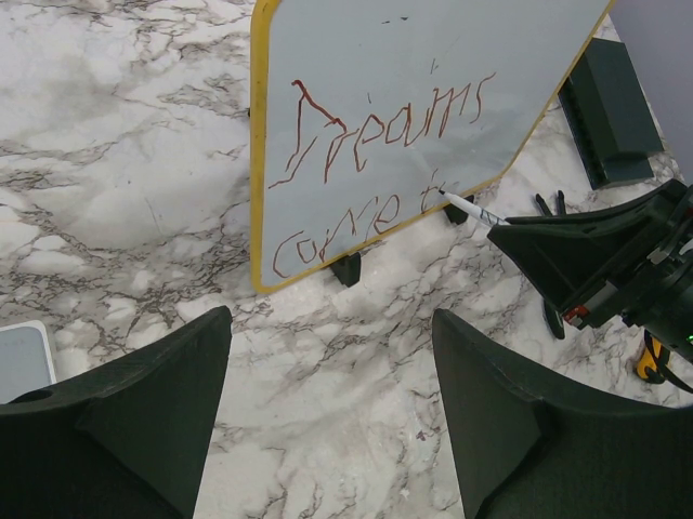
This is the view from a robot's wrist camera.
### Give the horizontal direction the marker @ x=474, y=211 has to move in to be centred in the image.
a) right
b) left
b

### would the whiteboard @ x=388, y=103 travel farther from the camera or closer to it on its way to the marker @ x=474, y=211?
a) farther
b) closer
a

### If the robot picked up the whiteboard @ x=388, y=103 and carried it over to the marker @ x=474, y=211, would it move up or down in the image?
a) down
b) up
a

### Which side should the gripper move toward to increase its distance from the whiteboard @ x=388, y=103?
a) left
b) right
a

